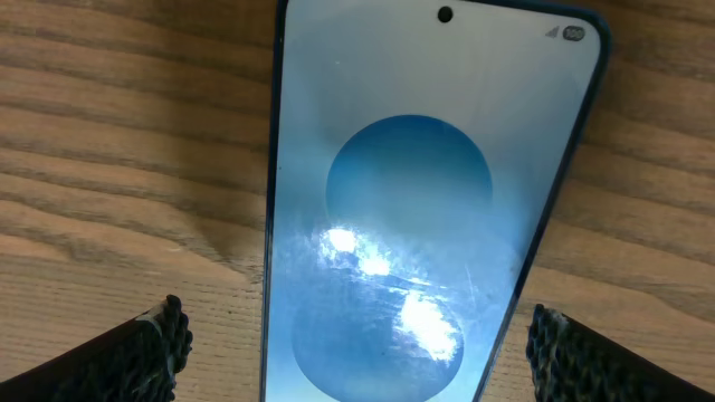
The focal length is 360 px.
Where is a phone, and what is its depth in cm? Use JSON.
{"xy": [436, 89], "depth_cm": 8.7}
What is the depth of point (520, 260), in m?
0.10
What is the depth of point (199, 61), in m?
0.09
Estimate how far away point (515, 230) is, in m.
0.10
